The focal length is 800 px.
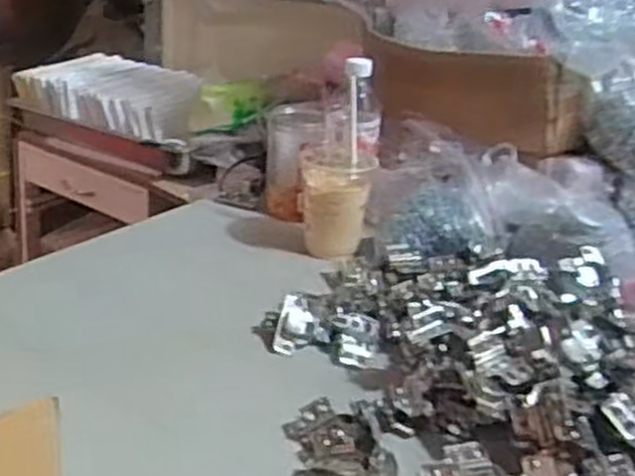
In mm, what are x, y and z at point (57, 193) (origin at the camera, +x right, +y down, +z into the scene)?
(-534, -87, 1597)

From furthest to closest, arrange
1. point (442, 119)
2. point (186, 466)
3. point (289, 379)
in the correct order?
1. point (442, 119)
2. point (289, 379)
3. point (186, 466)

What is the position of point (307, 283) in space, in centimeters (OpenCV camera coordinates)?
(-1.6, 5.0, 93.8)

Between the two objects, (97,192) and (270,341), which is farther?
(97,192)

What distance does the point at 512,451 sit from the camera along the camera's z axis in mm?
711

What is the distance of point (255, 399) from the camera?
73.1 cm

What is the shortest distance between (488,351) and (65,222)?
1.353 metres

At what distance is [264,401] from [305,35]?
957mm

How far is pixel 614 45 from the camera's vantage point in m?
1.020

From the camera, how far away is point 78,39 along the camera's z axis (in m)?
2.637

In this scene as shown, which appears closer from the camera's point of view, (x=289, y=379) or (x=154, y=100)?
(x=289, y=379)

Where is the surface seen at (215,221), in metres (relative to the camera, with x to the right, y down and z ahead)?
(-0.140, -0.022, 1.102)

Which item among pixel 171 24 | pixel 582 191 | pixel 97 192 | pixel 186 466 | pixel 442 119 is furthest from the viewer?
pixel 171 24

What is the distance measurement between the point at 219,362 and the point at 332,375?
0.106m

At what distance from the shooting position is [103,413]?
0.677 m

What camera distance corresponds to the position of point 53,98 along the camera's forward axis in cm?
152.7

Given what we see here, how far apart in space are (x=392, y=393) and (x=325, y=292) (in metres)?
0.191

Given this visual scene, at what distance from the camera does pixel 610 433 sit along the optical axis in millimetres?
706

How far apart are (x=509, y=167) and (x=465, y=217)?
0.333ft

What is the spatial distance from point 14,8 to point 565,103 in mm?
2110

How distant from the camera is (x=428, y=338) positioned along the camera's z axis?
75.6 cm

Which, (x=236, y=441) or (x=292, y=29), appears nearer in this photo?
(x=236, y=441)

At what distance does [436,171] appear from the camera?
1061 mm
